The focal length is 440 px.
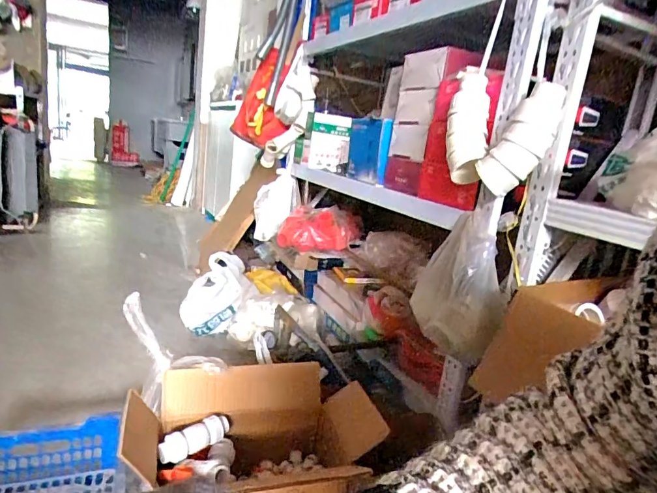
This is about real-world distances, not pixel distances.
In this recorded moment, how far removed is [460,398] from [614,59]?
2.804 ft

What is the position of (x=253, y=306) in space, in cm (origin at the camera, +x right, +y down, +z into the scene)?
(-24.4, 19.3, 141.1)

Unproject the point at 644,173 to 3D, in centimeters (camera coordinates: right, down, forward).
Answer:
(48.6, -11.3, 66.9)

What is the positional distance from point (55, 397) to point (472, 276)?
108.6cm

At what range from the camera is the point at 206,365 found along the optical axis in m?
0.816

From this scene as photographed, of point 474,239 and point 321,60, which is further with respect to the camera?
point 321,60

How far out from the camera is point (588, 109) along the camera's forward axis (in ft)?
3.370

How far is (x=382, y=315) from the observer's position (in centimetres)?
122.9

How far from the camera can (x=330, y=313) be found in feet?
4.810

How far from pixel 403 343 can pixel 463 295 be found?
373mm

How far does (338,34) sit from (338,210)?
69.6cm

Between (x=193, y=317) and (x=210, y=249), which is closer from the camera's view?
(x=193, y=317)

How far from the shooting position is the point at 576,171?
1.042m

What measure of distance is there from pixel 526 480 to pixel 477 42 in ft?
3.849

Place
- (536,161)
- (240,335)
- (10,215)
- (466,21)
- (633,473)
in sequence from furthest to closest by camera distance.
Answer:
(10,215), (240,335), (466,21), (536,161), (633,473)

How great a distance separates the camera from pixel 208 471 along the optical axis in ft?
2.257

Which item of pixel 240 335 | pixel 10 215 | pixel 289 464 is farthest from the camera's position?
pixel 10 215

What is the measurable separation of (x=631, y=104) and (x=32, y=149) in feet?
8.615

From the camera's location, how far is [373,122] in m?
1.282

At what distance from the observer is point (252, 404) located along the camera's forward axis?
0.850 meters

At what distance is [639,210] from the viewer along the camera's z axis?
0.678 metres

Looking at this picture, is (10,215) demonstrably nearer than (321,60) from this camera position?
No

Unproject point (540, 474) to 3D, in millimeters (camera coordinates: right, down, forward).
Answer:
(129, 139, 265)
